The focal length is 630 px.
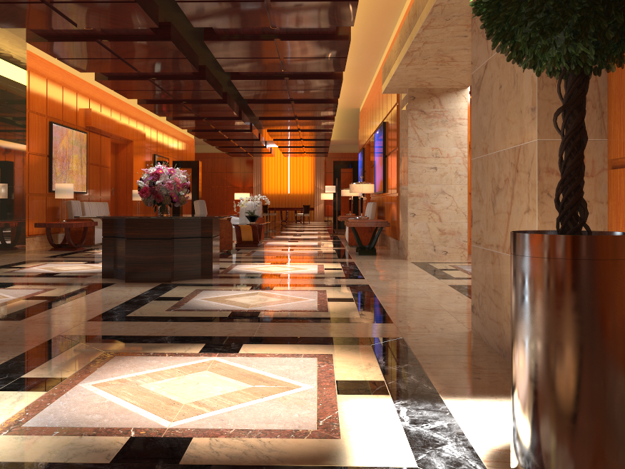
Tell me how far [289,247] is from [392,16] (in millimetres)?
4991

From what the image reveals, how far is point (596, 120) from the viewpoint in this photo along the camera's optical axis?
10.1ft

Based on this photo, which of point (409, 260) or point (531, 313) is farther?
point (409, 260)

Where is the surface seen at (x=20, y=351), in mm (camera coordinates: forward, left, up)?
(3769, 1736, -694)

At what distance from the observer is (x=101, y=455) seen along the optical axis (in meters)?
2.24

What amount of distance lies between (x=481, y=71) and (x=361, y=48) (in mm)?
9475

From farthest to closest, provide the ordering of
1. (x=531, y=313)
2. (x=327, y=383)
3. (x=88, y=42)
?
(x=88, y=42) → (x=327, y=383) → (x=531, y=313)

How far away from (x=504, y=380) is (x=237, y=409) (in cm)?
136

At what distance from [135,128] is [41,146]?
19.9ft

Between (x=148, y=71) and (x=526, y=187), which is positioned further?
(x=148, y=71)

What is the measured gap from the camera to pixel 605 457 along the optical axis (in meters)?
1.92

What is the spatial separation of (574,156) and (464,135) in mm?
8197

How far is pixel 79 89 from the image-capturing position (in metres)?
14.5

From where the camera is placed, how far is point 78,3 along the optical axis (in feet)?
24.2

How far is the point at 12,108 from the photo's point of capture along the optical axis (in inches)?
438

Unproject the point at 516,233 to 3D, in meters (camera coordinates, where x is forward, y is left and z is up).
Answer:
(2.06, -0.66, 0.01)

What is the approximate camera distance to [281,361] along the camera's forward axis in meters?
3.57

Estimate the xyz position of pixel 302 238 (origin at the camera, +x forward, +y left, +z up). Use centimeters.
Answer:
(1644, 27, -11)

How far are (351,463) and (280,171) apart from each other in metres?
32.6

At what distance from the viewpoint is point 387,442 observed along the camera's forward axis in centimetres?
238

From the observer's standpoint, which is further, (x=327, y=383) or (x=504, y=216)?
(x=504, y=216)

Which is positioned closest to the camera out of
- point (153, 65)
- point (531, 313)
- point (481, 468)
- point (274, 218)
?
point (531, 313)

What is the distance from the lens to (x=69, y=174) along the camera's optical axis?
1378 cm
